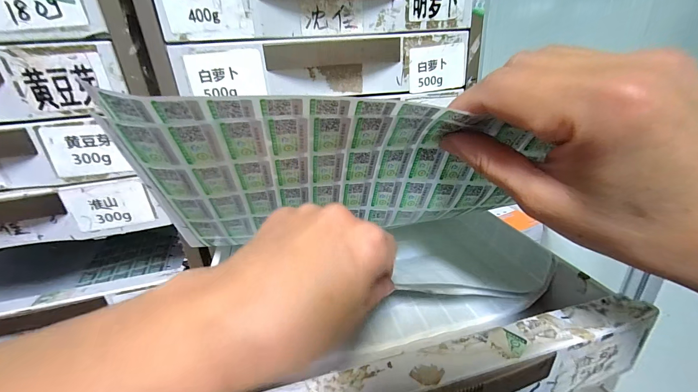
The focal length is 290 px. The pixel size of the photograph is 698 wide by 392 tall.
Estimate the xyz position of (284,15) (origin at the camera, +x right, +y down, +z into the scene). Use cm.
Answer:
(-5.4, -15.2, 24.6)

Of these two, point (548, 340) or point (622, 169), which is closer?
point (622, 169)

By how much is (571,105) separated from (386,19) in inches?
8.56

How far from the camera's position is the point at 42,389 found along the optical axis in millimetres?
87

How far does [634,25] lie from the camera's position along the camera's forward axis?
1.376 metres

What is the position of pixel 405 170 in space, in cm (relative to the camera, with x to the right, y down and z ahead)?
(3.5, -1.6, 18.0)

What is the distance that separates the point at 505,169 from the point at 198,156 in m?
0.141

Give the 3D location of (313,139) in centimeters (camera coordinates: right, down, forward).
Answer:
(-1.8, -2.7, 14.4)

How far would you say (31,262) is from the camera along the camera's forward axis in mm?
374

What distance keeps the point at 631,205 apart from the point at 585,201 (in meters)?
0.012

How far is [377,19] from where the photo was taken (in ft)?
0.872

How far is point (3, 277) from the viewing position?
0.352 meters

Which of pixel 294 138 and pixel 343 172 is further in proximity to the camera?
pixel 343 172

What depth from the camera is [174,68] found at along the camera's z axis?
238 millimetres

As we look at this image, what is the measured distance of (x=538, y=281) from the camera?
0.222 m

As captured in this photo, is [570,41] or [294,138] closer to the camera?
[294,138]

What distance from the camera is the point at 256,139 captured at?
0.443ft

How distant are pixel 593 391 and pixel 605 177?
1.990 m

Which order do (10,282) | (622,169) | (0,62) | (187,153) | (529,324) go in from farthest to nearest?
(10,282) → (0,62) → (529,324) → (187,153) → (622,169)

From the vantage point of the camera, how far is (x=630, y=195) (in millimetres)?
95

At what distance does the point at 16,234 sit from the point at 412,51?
390mm

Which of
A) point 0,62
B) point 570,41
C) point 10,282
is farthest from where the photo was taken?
point 570,41

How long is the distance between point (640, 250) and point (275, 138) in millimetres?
148
